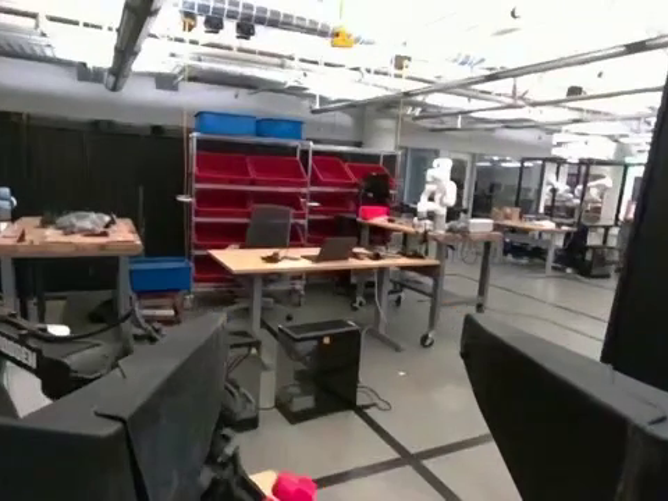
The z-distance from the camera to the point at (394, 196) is 5.270 meters.
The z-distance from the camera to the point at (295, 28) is 4.206 meters.
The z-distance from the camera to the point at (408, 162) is 6.099 meters.
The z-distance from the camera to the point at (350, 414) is 2.814 meters.
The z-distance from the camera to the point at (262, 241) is 4.157 meters.
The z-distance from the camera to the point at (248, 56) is 4.975 meters.
